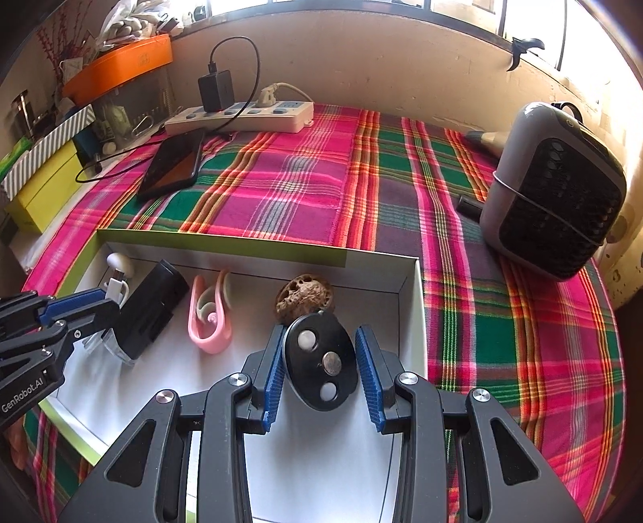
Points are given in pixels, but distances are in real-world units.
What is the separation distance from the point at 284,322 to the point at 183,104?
0.576 m

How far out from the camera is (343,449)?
0.316ft

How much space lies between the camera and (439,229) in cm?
18.5

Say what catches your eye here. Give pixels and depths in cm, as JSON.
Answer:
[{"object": "black disc", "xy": [320, 361], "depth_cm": 10.5}]

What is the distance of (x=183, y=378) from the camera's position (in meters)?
0.115

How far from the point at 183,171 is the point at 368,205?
0.198 meters

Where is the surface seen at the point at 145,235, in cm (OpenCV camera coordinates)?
(-11.9, -2.4, 13.7)

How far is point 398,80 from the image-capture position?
1.053 ft

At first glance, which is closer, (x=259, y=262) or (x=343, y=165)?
(x=259, y=262)

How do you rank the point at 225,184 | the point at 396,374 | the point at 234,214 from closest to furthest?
the point at 396,374 < the point at 234,214 < the point at 225,184

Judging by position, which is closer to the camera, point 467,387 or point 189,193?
point 467,387

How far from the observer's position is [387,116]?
13.34 inches

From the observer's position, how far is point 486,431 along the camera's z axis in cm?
4.7

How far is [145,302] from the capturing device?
114mm

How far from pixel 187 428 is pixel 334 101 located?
19.28 inches

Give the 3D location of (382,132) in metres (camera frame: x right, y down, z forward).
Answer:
(0.087, -0.191, 0.299)

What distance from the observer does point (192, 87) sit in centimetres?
37.5

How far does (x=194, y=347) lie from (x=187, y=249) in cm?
6.1
